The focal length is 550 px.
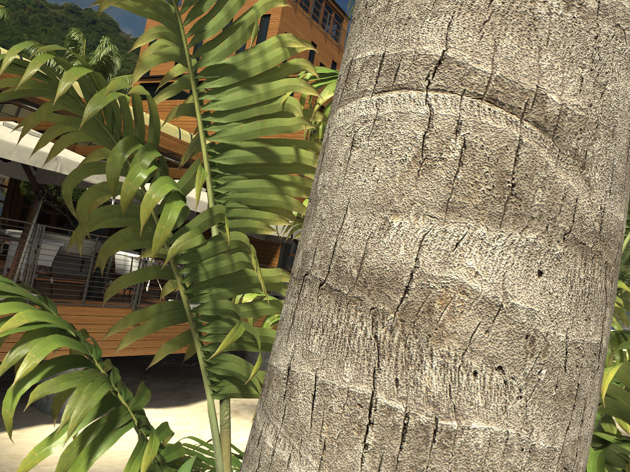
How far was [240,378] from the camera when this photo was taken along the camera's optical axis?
2.01 metres

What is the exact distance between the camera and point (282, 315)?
69cm

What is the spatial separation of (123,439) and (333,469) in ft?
26.4

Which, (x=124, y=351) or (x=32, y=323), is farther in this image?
(x=124, y=351)

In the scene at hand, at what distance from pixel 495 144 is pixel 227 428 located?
1.83 metres

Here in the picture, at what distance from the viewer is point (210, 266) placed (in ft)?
6.43

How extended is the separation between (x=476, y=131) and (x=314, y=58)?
32.3 m

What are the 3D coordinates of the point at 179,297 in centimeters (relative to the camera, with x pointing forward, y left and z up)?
(1171, 290, -154)

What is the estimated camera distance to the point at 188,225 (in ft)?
6.35

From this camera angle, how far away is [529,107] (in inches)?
21.9

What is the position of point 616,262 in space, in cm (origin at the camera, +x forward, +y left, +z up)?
(60, -33, -4)

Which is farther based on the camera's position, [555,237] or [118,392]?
[118,392]

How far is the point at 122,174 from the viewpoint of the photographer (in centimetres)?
201

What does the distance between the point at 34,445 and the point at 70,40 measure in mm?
34486

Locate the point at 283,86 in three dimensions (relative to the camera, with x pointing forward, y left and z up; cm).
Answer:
(202, 12, 51)

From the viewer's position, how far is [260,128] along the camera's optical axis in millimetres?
2036

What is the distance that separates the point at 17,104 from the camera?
949cm

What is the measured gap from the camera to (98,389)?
1.77m

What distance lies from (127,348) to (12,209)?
10.5 meters

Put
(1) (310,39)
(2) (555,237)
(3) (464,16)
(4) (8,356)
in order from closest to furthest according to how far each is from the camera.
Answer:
(2) (555,237) → (3) (464,16) → (4) (8,356) → (1) (310,39)

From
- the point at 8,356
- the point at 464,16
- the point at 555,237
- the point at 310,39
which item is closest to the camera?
the point at 555,237

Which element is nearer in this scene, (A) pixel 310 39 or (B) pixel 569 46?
(B) pixel 569 46

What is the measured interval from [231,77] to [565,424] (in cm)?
176
